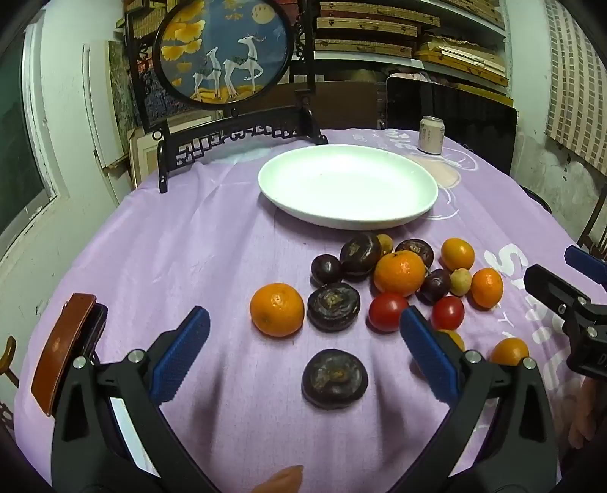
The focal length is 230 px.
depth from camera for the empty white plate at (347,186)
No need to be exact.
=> 340 millimetres
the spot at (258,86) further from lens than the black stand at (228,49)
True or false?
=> True
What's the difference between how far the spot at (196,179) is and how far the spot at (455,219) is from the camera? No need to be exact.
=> 143 millimetres
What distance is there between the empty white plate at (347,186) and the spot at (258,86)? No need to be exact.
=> 321 millimetres
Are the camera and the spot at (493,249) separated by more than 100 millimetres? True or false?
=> True
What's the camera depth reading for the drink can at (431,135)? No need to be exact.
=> 454 millimetres
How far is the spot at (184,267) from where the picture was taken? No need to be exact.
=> 229 millimetres
